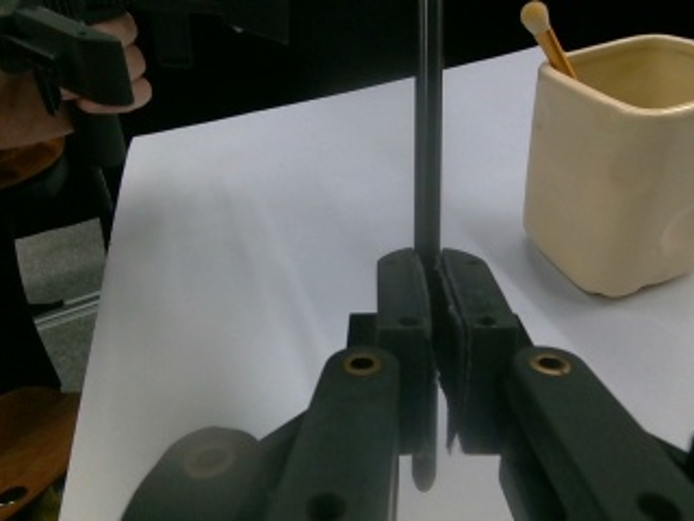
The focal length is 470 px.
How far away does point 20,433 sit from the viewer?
0.350 metres

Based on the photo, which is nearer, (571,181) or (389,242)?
(571,181)

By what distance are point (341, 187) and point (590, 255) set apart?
202mm

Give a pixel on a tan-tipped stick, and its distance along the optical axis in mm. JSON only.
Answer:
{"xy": [547, 35], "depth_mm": 215}

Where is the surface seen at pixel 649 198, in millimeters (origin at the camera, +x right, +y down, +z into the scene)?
(134, -27, 197)

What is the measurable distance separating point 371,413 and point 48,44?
0.165 metres

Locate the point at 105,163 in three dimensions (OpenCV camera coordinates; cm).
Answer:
(-13.6, -5.5, 27.7)

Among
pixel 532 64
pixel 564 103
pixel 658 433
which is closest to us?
pixel 658 433

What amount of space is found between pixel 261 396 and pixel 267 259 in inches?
4.21

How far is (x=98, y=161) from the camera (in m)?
0.275

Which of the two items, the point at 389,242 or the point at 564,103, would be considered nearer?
the point at 564,103

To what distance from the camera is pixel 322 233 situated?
332 millimetres

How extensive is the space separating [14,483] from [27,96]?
8.59 inches

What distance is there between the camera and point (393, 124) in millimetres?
446

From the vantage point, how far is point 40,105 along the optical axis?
25.9cm

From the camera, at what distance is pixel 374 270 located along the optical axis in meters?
0.295

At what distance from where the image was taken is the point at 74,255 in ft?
5.533

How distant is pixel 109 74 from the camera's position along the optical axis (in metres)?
0.158
